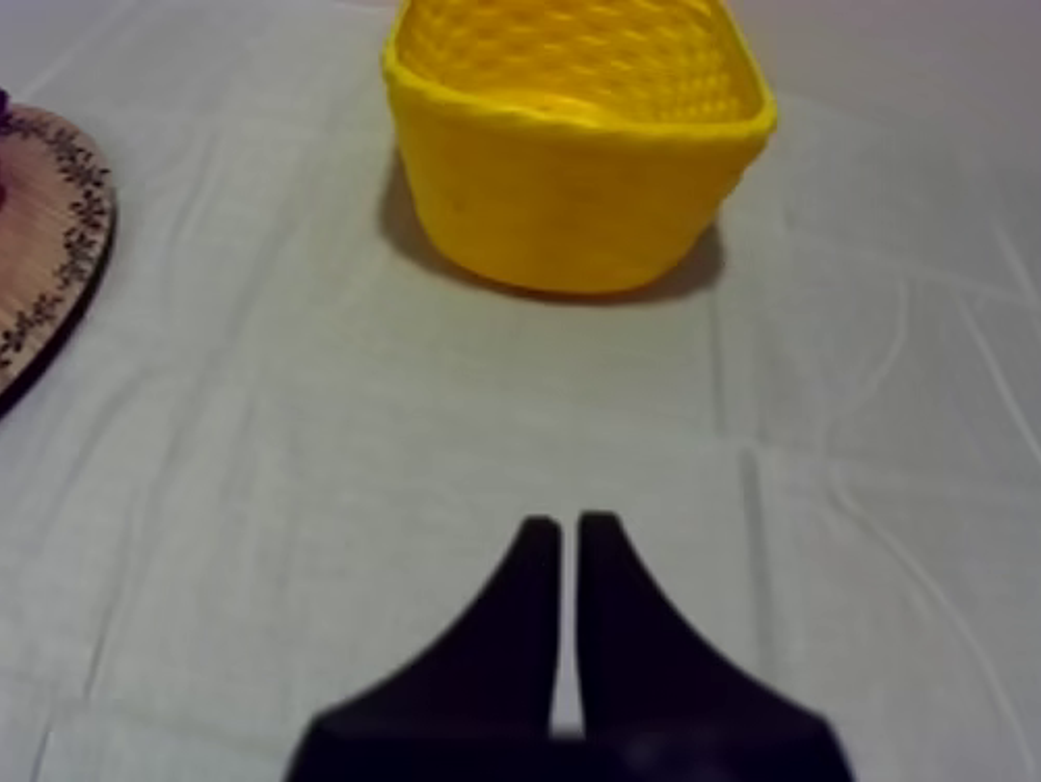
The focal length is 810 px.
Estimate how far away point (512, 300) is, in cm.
38.5
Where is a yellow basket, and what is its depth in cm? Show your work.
Position in the image: (570, 186)
Endpoints: (399, 146), (763, 146)
Span in the image = 763 - 399 = 364 px
Physical span: about 15.9 cm
Distance from the camera = focal length * physical span / span in the image = 810 * 15.9 / 364 = 35.4 cm
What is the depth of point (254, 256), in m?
0.365
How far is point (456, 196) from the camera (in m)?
0.344
